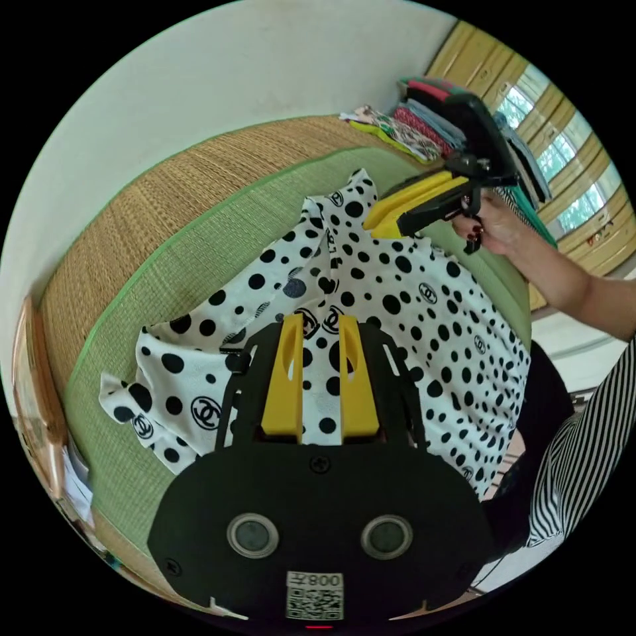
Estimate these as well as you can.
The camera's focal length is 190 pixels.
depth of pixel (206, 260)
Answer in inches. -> Pixel (206, 260) sits about 8.8 in away.
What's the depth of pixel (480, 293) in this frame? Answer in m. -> Roughly 0.308 m.
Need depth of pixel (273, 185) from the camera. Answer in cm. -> That's 28.5 cm.
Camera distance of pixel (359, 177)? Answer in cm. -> Close to 28.2 cm.
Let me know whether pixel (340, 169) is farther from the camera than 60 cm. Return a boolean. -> false
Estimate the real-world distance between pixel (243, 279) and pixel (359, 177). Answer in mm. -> Somewhere around 283 mm.
